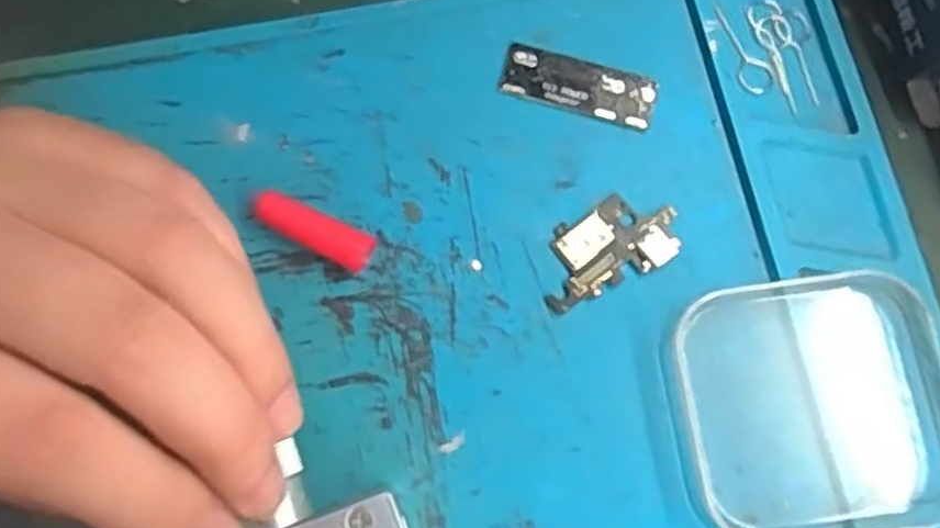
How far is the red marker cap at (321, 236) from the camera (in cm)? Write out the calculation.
Endpoints: (251, 203), (371, 260)
Physical size ≈ 3.5 cm
Apparent size = sqrt((371 - 251)^2 + (260 - 203)^2) = 133 px
Focal length ≈ 860 px
Depth = focal length * physical size / apparent size = 860 * 3.5 / 133 = 22.6 cm
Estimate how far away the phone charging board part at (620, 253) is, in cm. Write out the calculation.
Endpoints: (545, 299), (679, 238)
Physical size ≈ 4.0 cm
Apparent size = sqrt((679 - 545)^2 + (299 - 238)^2) = 147 px
Depth = focal length * physical size / apparent size = 860 * 4.0 / 147 = 23.4 cm
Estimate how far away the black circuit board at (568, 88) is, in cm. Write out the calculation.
Endpoints: (503, 63), (655, 107)
Physical size ≈ 4.5 cm
Apparent size = sqrt((655 - 503)^2 + (107 - 63)^2) = 158 px
Depth = focal length * physical size / apparent size = 860 * 4.5 / 158 = 24.5 cm
